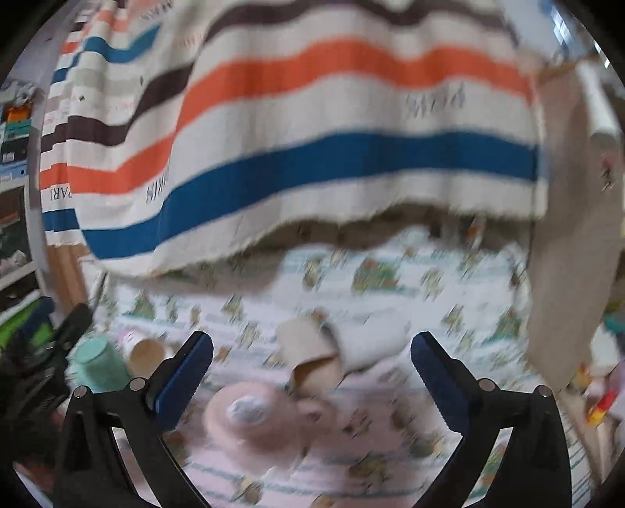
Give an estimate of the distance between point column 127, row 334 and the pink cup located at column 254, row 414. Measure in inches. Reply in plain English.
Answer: distance from point column 127, row 334 to the pink cup located at column 254, row 414 is roughly 11.3 inches
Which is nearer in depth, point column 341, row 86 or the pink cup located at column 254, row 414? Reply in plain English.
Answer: From the camera's viewpoint, the closer of point column 341, row 86 and the pink cup located at column 254, row 414 is the pink cup located at column 254, row 414.
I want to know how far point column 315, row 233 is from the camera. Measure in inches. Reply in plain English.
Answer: Measured from the camera, point column 315, row 233 is 17.9 inches away.
